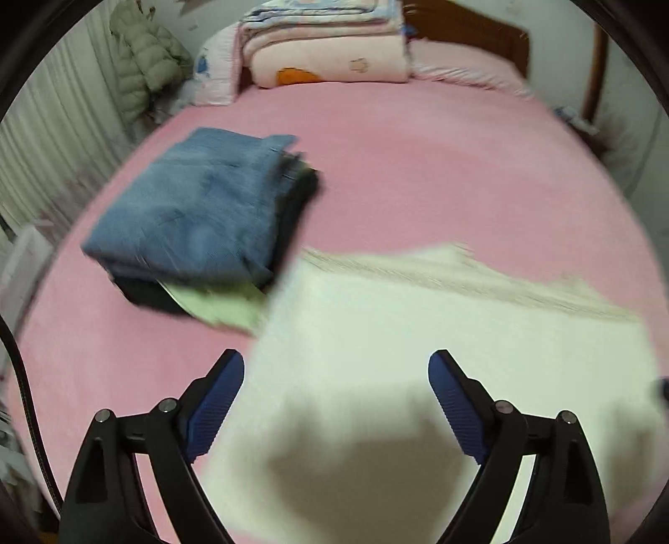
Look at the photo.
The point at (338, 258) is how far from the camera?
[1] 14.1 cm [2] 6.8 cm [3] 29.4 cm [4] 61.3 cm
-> [3] 29.4 cm
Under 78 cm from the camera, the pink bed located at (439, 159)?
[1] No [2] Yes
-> [2] Yes
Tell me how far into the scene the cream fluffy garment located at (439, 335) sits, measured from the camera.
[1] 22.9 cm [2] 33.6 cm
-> [1] 22.9 cm
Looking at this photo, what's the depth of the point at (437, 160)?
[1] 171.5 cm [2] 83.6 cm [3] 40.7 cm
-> [3] 40.7 cm
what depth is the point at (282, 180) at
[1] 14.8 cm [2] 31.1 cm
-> [2] 31.1 cm
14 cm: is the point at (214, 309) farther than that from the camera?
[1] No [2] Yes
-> [2] Yes
